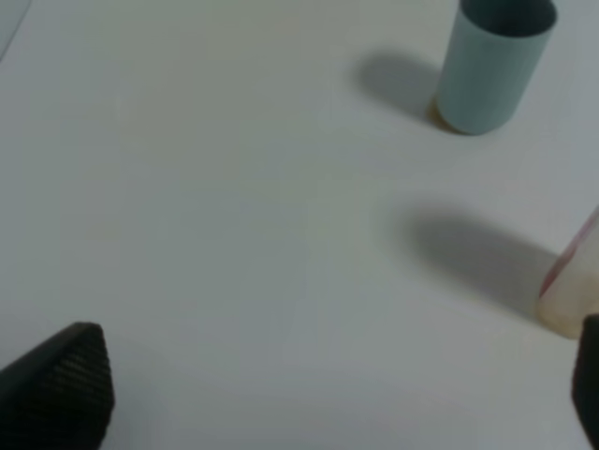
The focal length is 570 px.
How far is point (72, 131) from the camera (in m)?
0.455
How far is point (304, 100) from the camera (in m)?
0.478
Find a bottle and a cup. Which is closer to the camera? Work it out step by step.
Bottle: pixel (568, 297), depth ≈ 33.8 cm
Cup: pixel (515, 49), depth ≈ 37.5 cm
Comparison: 33.8 < 37.5
Answer: bottle
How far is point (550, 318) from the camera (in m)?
0.357
